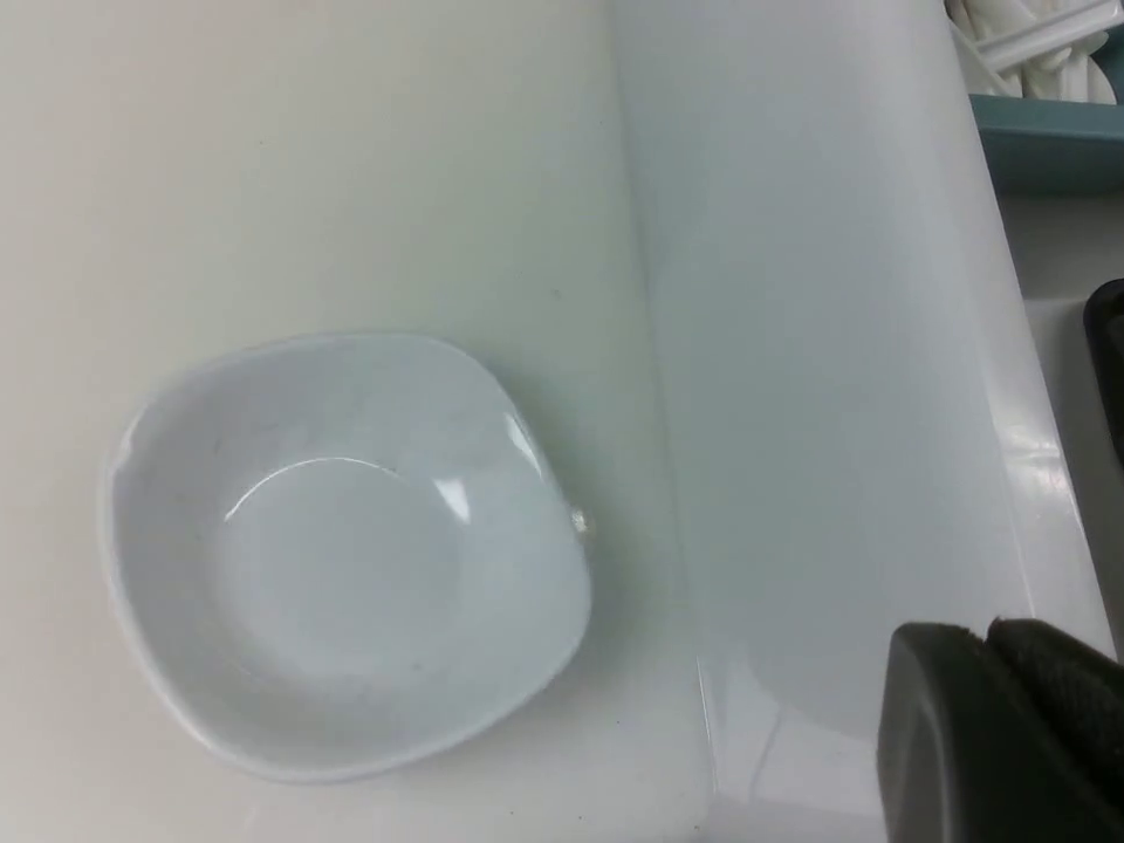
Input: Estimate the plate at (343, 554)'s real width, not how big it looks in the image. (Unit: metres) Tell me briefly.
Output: The breadth of the plate at (343, 554) is about 0.135 m.
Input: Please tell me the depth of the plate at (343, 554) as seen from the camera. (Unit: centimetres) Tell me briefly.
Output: The plate at (343, 554) sits 32.1 cm from the camera.
